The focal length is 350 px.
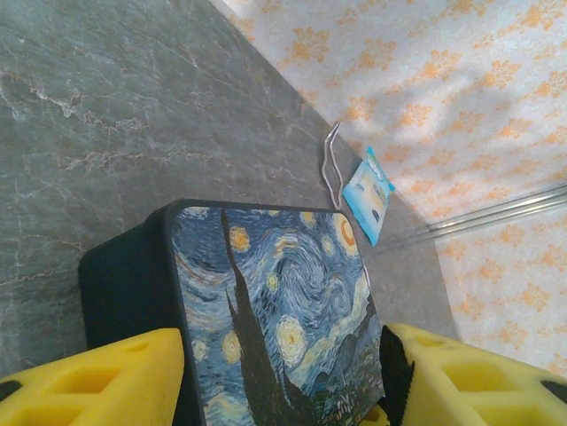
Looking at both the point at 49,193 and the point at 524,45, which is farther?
the point at 524,45

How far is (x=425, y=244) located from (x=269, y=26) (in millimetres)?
558

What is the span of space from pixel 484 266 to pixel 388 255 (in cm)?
41.4

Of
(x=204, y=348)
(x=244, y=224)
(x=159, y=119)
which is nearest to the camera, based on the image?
(x=204, y=348)

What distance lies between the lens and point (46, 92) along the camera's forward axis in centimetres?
18.8

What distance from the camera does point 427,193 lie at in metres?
0.767

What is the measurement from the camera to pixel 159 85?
0.258 metres

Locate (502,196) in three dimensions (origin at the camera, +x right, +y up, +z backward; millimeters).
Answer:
(511, 39, -789)

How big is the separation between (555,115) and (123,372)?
725 mm

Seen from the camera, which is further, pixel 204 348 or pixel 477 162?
pixel 477 162

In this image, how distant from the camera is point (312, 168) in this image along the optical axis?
0.422 metres

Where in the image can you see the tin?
[275, 302]

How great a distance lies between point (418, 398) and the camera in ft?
0.228

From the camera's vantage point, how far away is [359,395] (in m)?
0.201

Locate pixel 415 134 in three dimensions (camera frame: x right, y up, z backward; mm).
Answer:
(238, 138, -603)

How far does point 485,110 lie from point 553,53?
0.109m

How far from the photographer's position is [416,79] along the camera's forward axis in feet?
1.643

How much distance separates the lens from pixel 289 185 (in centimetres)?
36.5
